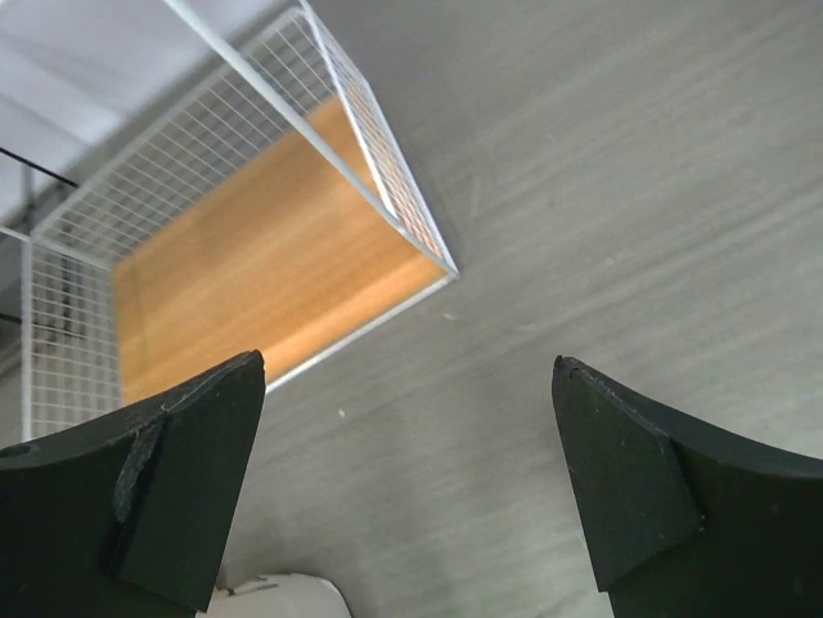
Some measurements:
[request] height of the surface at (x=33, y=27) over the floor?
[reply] ~3.4 inches
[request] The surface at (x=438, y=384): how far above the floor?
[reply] ~0.0 inches
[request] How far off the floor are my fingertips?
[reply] ~5.9 inches
